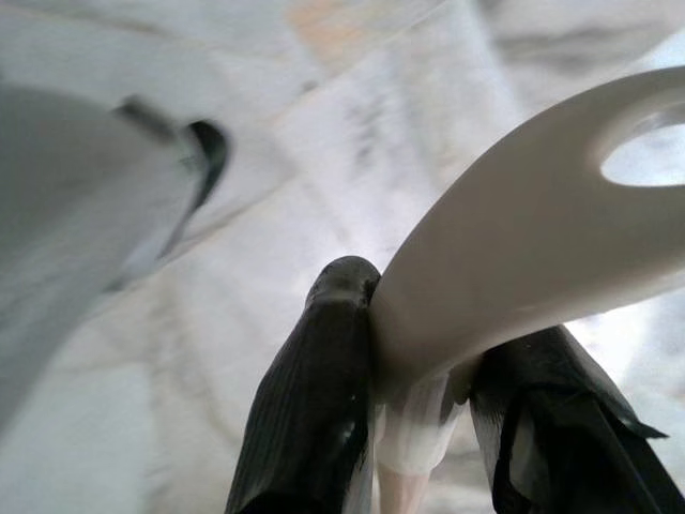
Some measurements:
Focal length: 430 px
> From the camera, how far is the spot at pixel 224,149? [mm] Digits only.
560
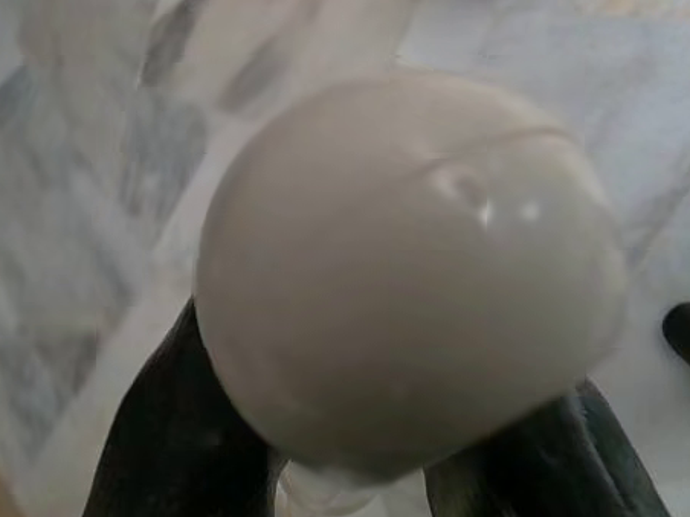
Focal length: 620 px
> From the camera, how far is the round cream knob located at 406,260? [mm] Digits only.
63
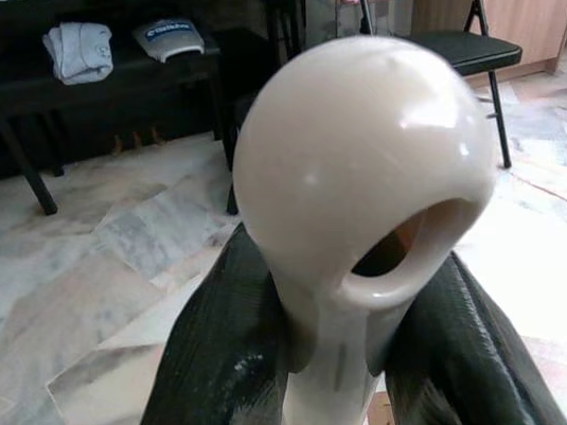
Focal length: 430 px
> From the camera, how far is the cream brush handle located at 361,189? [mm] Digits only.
55
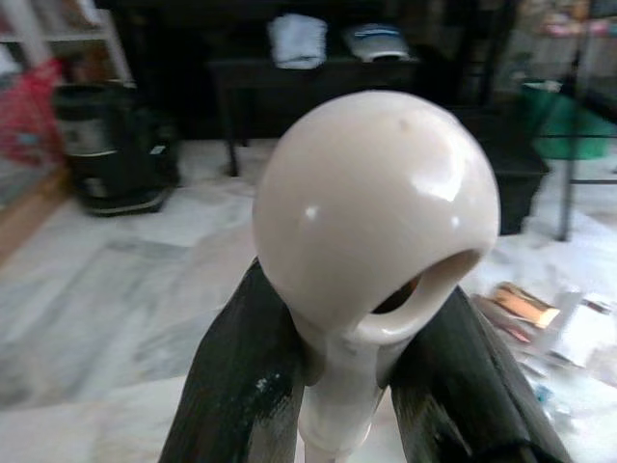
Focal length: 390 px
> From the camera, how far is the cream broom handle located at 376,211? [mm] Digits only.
58
